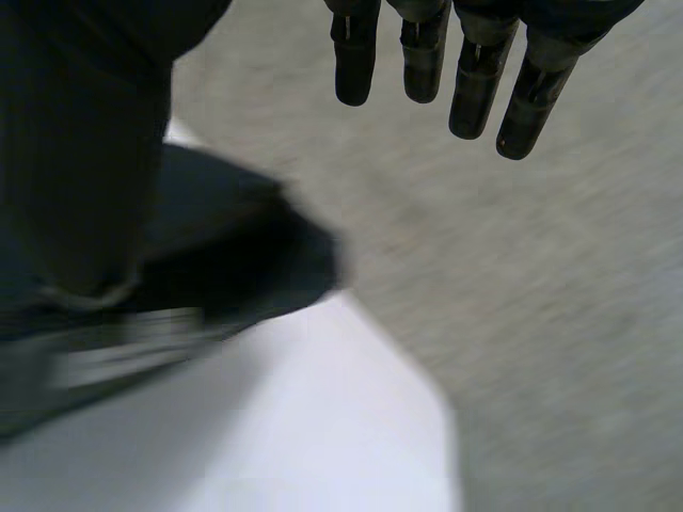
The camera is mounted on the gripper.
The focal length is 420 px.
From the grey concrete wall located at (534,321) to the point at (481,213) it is 17.5cm.
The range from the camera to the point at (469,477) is 68.8cm.
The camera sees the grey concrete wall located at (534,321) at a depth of 59.9cm.
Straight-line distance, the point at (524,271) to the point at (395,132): 26.3cm.
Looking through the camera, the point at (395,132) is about 57.3cm away.
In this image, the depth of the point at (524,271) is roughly 58.4cm.
